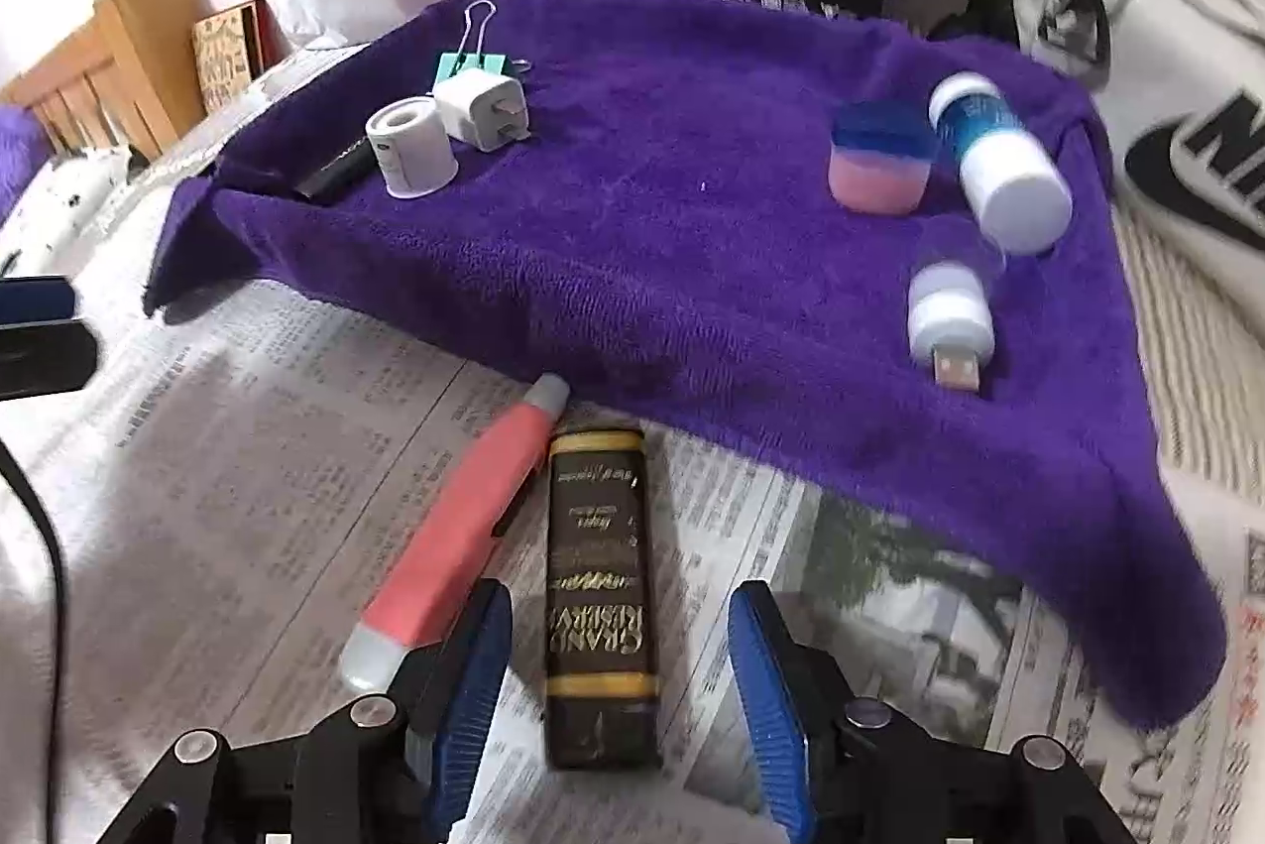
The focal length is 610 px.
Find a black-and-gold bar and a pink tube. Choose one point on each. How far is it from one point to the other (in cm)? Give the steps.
Black-and-gold bar: at (601, 605), depth: about 12.0 cm
Pink tube: at (450, 536), depth: about 12.9 cm
Difference across the image: about 3.6 cm
Depth difference = 12.9 - 12.0 = 0.9 cm
Distance = sqrt(difference across the image^2 + depth difference^2) = sqrt(3.6^2 + 0.9^2) = 3.7 cm
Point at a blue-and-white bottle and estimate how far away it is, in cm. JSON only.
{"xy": [1000, 164], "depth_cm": 15.2}
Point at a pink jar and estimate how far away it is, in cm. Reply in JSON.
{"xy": [881, 156], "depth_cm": 16.4}
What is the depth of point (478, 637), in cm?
9.7
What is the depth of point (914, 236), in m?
0.18
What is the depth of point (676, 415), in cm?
14.4
